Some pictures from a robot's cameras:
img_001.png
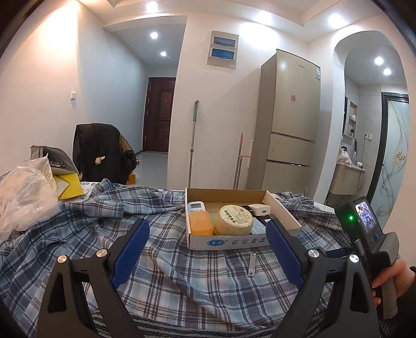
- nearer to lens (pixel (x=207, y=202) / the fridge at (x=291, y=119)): pixel (x=207, y=202)
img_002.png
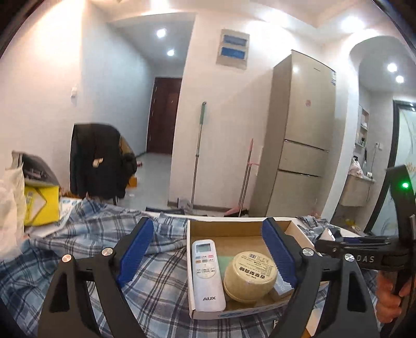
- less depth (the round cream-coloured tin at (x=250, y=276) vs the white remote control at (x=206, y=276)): round cream-coloured tin
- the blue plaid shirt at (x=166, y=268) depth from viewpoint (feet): 0.7
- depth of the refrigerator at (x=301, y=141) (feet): 3.7
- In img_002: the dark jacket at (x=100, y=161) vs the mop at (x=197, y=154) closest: dark jacket
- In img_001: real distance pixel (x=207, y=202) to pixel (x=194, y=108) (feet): 4.7
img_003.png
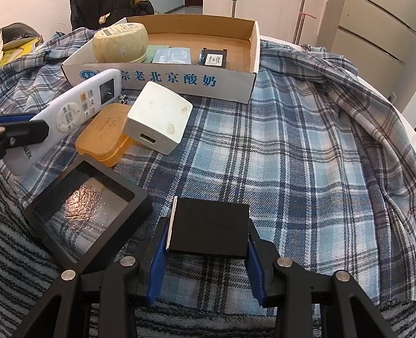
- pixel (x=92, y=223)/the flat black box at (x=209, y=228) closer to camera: flat black box at (x=209, y=228)
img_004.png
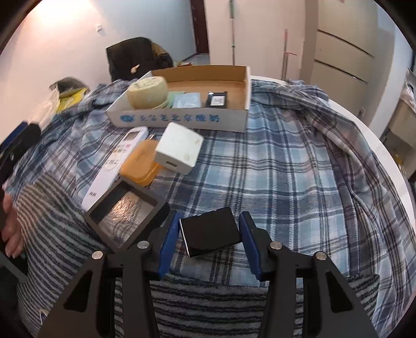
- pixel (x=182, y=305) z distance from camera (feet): 0.3
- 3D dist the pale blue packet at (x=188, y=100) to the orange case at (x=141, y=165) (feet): 0.5
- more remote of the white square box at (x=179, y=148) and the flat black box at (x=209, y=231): white square box
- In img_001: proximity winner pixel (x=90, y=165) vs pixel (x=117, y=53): pixel (x=90, y=165)
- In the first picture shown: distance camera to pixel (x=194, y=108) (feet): 5.3
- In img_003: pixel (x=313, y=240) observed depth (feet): 0.4
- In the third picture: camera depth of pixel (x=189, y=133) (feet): 0.6
